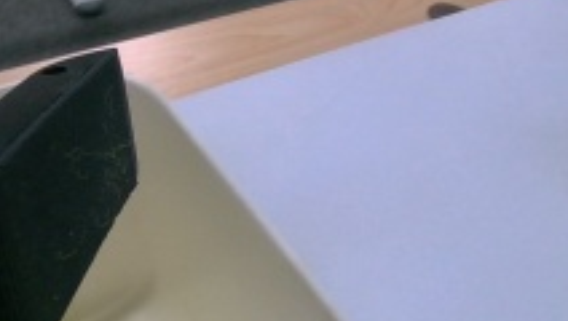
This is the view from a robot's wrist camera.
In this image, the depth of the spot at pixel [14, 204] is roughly 70 mm.
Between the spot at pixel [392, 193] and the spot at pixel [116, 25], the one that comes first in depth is the spot at pixel [392, 193].
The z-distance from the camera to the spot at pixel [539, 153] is 418 mm.
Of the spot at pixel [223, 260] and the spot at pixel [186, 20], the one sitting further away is the spot at pixel [186, 20].
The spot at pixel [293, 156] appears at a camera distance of 390 mm.
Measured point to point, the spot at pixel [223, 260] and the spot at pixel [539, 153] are 296 mm apart.
